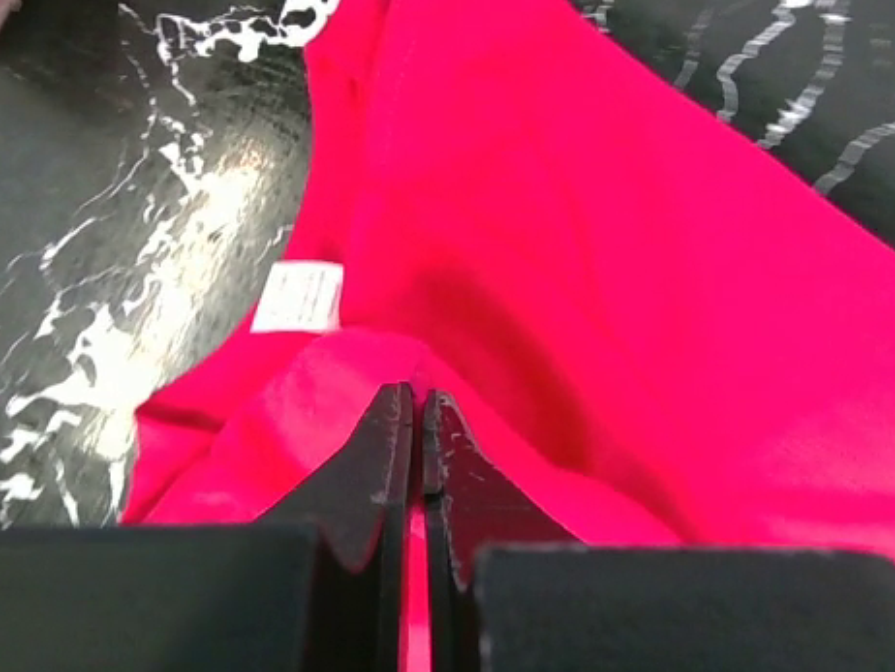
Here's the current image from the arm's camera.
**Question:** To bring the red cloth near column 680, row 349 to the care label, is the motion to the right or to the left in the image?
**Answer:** left

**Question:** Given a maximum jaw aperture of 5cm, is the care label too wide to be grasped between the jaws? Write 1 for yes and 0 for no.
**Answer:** 0

